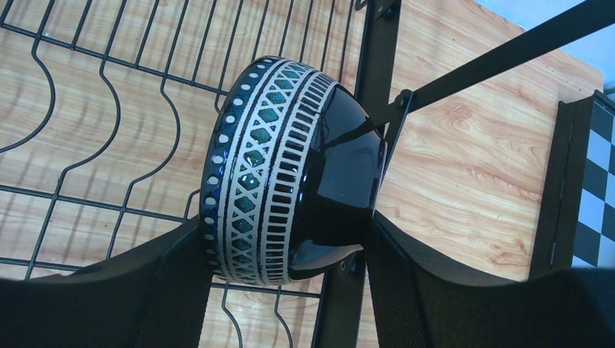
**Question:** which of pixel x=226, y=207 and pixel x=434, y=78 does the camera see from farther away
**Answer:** Pixel x=434, y=78

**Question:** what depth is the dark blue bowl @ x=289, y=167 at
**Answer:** 10.5cm

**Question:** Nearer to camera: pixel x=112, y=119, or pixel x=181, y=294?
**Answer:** Pixel x=181, y=294

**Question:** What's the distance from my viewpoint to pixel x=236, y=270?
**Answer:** 11.5cm

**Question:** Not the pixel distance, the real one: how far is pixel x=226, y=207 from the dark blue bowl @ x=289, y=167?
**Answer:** 2.5cm

